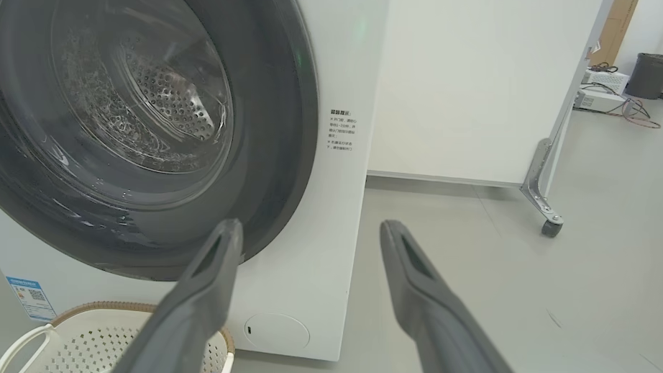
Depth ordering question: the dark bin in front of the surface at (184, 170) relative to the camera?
nope
